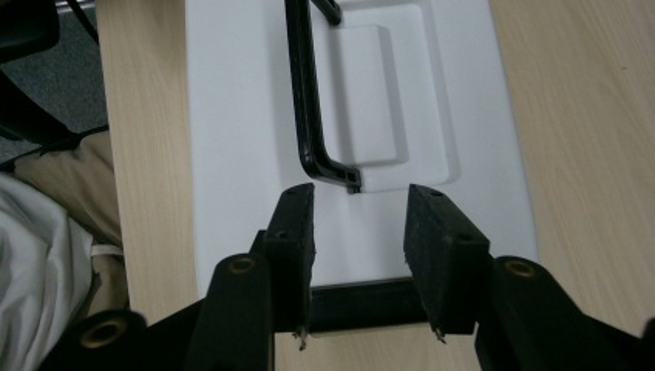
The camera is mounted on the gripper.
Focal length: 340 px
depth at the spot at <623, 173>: 12 inches
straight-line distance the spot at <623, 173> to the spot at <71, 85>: 54 inches
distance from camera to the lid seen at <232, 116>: 7 inches
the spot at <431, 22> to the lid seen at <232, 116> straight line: 5 inches
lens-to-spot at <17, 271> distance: 14 inches
